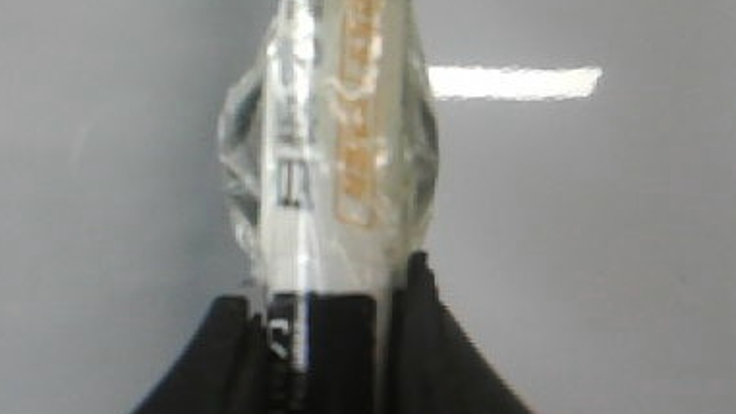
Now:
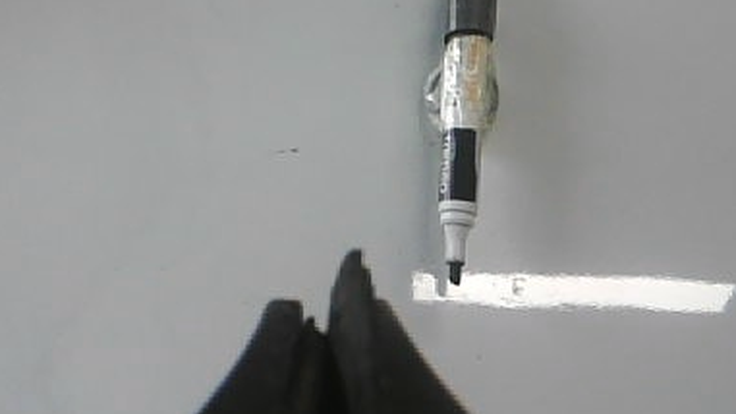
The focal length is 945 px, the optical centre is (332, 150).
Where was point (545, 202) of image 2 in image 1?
hidden
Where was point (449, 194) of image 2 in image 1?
out of view
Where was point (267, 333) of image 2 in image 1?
on the gripper
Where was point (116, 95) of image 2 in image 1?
out of view
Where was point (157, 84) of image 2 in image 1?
out of view
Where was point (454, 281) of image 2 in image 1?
out of view
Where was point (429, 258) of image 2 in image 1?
out of view
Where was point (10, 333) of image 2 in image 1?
out of view
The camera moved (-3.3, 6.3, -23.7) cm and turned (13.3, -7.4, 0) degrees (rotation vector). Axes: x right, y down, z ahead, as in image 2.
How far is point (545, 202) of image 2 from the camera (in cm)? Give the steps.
Match in image 1: hidden, so can't triangulate
Estimated depth ~ 37.8 cm
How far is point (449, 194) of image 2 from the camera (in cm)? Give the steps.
Match in image 1: out of view, so can't triangulate
Estimated depth ~ 35.1 cm
